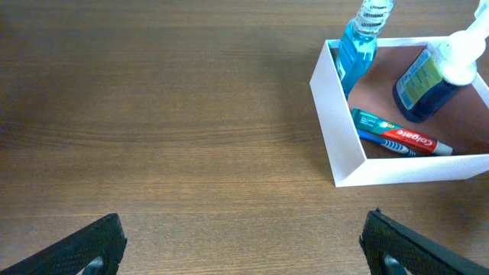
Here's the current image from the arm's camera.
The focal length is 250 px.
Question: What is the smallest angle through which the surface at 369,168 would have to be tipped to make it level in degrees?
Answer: about 87 degrees

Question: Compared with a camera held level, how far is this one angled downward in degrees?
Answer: about 61 degrees

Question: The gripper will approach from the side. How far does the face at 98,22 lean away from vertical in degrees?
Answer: about 90 degrees

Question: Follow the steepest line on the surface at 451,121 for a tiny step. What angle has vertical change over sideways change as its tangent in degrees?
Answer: about 84 degrees

